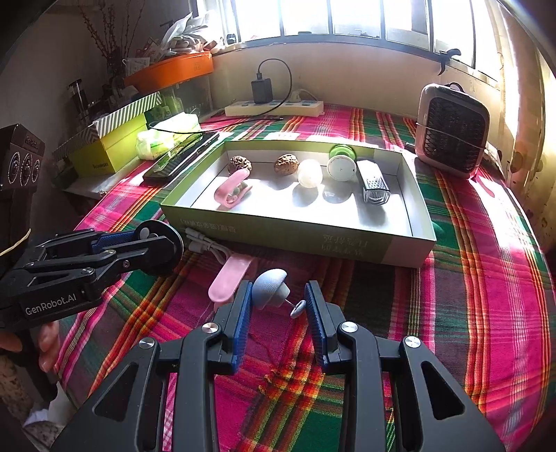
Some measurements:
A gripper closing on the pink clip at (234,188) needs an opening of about 1.0 in.
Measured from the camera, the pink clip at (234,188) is 8.8 in away.
